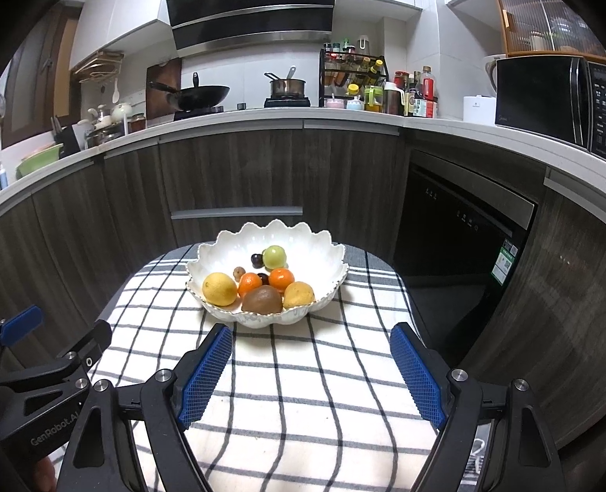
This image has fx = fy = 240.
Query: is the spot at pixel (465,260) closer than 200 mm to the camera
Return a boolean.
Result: False
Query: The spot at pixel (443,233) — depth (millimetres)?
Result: Approx. 607 mm
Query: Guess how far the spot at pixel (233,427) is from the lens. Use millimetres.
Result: Approx. 214 mm
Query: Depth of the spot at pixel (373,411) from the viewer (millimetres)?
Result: Approx. 231 mm
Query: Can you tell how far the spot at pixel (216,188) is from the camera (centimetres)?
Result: Approx. 91.0 cm
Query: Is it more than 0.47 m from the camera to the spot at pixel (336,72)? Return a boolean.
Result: True
